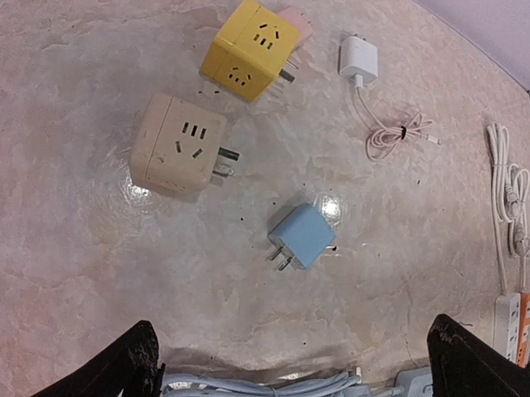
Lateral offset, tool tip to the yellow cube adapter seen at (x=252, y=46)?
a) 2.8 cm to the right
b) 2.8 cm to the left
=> b) 2.8 cm to the left
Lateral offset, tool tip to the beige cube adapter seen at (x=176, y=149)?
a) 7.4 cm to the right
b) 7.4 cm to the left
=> b) 7.4 cm to the left
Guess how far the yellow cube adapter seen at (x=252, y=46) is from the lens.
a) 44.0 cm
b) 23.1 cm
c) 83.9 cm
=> b) 23.1 cm
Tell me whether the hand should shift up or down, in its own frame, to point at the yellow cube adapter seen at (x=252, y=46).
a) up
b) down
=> a) up
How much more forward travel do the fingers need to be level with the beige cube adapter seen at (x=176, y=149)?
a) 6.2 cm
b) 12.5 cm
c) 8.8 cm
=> b) 12.5 cm
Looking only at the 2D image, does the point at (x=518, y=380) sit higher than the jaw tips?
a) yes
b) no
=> b) no
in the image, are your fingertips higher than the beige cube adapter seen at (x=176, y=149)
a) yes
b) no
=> b) no
